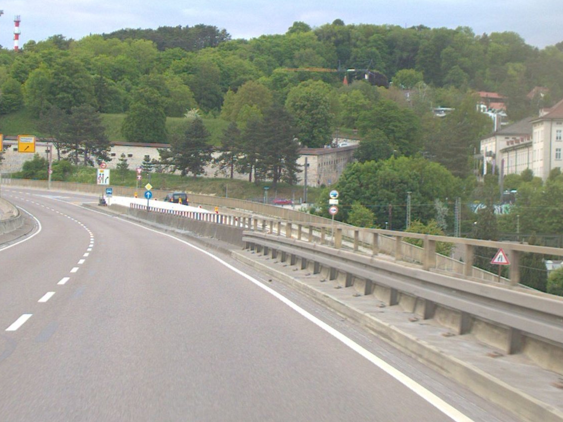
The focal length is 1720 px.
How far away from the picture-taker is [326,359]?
56.6 feet

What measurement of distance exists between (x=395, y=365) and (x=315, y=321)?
6.30 meters

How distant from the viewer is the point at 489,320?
17280 mm

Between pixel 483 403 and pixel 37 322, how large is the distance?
31.6 feet

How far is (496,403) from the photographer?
13.4 metres

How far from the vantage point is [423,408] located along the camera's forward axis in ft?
43.1

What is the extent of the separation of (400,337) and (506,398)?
20.2ft

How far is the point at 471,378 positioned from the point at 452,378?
0.62 m

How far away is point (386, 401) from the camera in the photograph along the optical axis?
44.5 ft

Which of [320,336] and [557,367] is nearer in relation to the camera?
[557,367]

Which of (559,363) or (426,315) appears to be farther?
(426,315)

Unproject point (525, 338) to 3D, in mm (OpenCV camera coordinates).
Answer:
(2136, 1112, 15176)

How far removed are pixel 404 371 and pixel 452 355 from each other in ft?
1.70

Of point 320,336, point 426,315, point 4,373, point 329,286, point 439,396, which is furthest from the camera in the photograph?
point 329,286

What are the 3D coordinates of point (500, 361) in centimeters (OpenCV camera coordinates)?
(190, 130, 1501)

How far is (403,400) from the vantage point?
13.5 meters

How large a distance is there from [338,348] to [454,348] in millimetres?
2505

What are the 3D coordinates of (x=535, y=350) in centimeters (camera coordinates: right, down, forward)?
(221, 122, 1512)

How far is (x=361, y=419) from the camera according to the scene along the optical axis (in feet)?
40.6

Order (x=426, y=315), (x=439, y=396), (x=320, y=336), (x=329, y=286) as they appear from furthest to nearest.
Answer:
(x=329, y=286), (x=426, y=315), (x=320, y=336), (x=439, y=396)

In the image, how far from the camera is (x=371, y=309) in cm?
2238

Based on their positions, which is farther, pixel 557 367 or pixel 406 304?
pixel 406 304

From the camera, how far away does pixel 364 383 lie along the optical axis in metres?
14.9
